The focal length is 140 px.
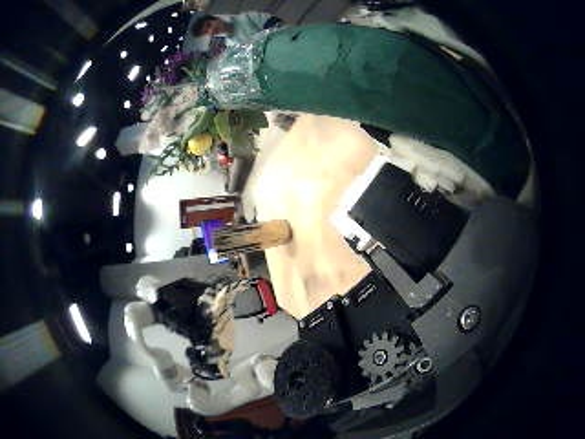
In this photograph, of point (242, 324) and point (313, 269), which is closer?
point (313, 269)

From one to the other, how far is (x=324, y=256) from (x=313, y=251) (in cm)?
5.5

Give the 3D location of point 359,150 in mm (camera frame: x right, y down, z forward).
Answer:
(159, -147, 274)

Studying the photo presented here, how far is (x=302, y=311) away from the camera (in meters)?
0.553

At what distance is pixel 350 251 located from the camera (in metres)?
0.325

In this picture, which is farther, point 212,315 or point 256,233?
point 256,233

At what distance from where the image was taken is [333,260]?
377 millimetres

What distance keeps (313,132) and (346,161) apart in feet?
0.575

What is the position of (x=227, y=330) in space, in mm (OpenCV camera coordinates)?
(-127, 236, 219)

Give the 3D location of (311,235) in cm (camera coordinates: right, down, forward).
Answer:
(7.7, 6.4, 46.2)

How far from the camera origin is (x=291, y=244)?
594 mm

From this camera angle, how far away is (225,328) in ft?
0.709

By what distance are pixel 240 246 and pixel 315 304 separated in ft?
1.161

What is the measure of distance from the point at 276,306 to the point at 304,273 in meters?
1.597

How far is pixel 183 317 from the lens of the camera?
0.600 ft

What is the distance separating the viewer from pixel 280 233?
0.503 meters

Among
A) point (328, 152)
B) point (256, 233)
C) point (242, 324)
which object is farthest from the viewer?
point (242, 324)

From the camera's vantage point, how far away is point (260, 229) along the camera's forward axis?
18.52 inches

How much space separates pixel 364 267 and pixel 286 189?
1.422 ft

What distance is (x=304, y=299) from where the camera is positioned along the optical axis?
53.1cm

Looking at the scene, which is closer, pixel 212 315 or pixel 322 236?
pixel 212 315

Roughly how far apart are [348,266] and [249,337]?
2.149 m

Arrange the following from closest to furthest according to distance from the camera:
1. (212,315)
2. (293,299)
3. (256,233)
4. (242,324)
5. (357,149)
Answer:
1. (212,315)
2. (357,149)
3. (256,233)
4. (293,299)
5. (242,324)
